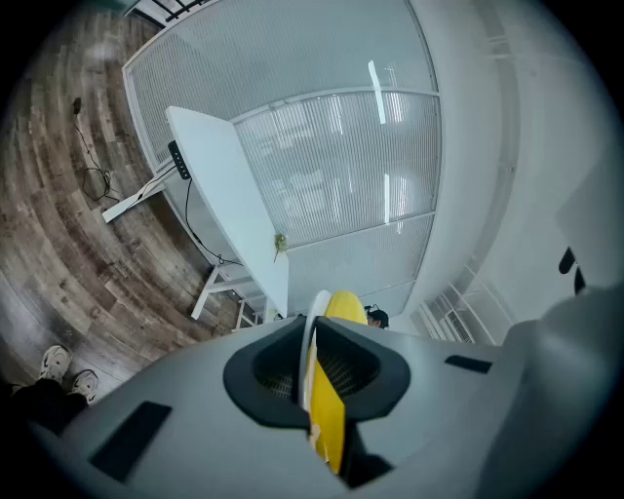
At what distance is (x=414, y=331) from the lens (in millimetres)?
2534

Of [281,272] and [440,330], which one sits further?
[440,330]

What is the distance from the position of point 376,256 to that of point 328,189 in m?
0.94

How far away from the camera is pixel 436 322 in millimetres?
2119

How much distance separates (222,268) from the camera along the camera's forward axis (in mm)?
1449

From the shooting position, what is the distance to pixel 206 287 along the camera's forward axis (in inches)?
45.40

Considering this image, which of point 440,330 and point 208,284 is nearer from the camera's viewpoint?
point 208,284

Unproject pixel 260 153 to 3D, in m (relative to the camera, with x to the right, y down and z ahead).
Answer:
(-0.350, -0.645, 0.864)

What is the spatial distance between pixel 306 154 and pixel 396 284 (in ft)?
6.60

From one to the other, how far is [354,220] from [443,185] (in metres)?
0.96

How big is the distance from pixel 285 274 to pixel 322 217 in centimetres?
56.4

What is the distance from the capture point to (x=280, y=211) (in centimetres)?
114.3

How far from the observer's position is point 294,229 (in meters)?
1.26

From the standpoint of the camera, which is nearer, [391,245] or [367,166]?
[367,166]

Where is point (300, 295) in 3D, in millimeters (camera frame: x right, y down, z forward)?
(-150, 600, 1811)

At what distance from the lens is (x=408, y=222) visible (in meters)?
1.33

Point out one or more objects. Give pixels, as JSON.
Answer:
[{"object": "corn", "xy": [329, 414]}]

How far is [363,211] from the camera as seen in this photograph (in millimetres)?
1222
